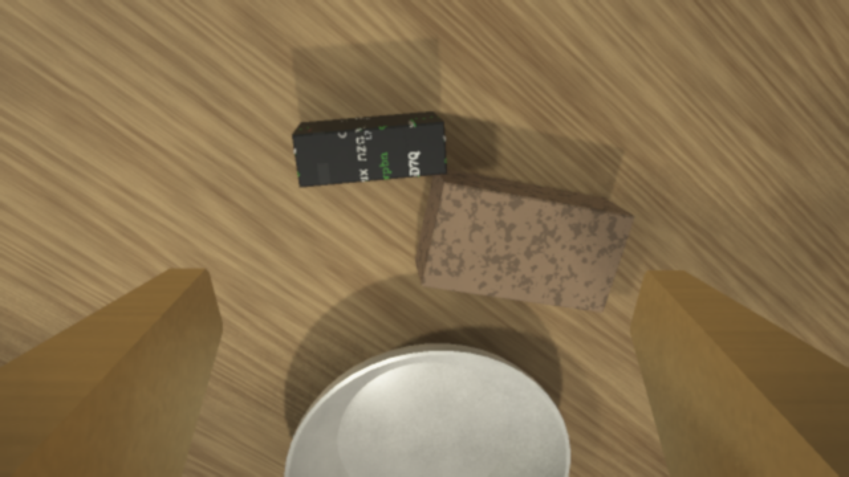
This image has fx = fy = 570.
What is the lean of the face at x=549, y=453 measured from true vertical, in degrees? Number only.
31
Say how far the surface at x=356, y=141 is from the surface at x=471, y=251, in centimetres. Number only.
7
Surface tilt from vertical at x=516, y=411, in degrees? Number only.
55
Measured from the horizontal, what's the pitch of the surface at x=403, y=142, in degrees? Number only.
0
